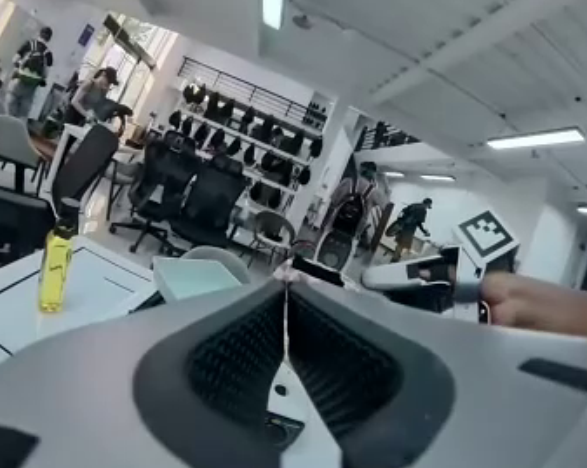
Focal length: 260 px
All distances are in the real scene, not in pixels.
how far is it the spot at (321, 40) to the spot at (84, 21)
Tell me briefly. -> Close to 4.17m.
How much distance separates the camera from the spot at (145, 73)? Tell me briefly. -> Close to 3.59m.
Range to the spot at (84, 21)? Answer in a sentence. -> Its depth is about 2.77m.
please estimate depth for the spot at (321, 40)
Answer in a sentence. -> It's about 2.57m away.
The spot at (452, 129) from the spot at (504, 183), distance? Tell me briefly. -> ~1.79m
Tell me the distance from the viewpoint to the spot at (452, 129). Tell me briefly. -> Approximately 3.57m.
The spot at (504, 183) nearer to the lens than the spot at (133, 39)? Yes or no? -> No
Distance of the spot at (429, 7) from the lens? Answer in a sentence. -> The spot at (429, 7) sits about 1.48m away.
